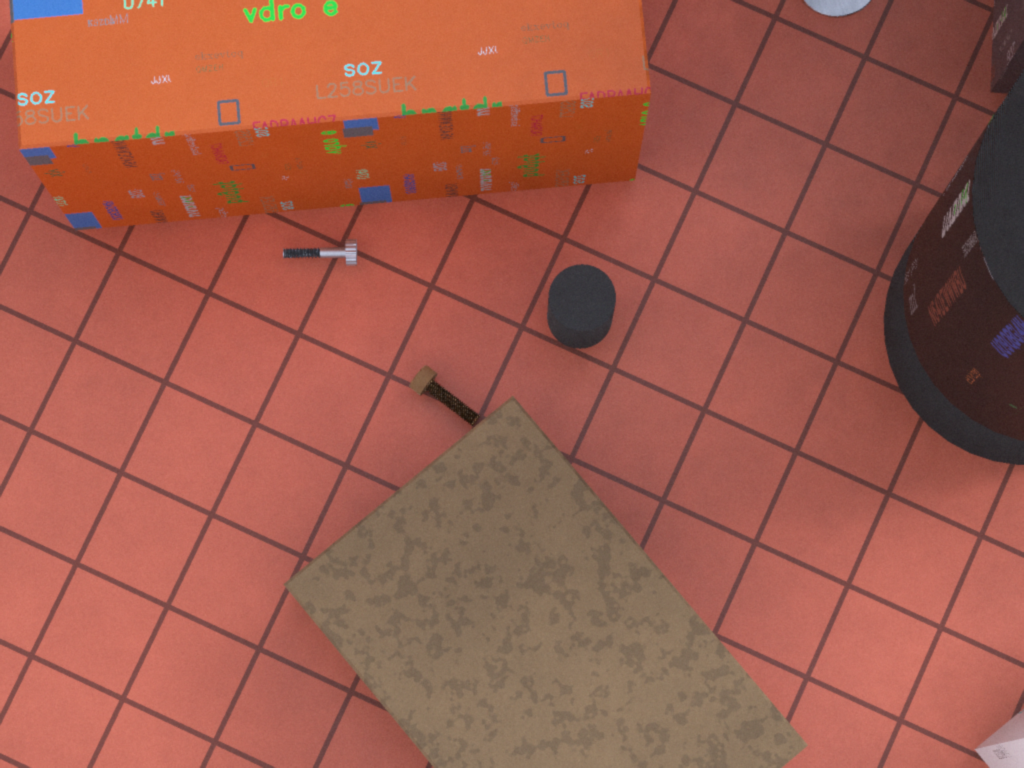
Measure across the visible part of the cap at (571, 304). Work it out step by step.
Physical span ~ 1.7 cm
Opposite edges: (548, 300), (613, 312)
Apparent span = sqrt((613 - 548)**2 + (312 - 300)**2) = 66 px
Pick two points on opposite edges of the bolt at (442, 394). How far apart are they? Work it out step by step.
Physical span ~ 2.0 cm
Opposite edges: (416, 374), (476, 420)
Apparent span = sqrt((476 - 416)**2 + (420 - 374)**2) = 76 px
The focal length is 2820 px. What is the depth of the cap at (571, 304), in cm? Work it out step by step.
Distance = focal length * physical span / apparent span = 2820 * 1.7 / 66 = 72.6 cm
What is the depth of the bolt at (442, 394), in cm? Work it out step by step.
Distance = focal length * physical span / apparent span = 2820 * 2.0 / 76 = 74.2 cm
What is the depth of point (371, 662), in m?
0.717
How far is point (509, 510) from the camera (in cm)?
72.3
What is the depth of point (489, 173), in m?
0.750
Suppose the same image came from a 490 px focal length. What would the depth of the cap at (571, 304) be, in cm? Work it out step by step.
Distance = focal length * physical span / apparent span = 490 * 1.7 / 66 = 12.6 cm
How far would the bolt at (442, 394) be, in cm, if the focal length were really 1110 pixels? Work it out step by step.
Distance = focal length * physical span / apparent span = 1110 * 2.0 / 76 = 29.2 cm
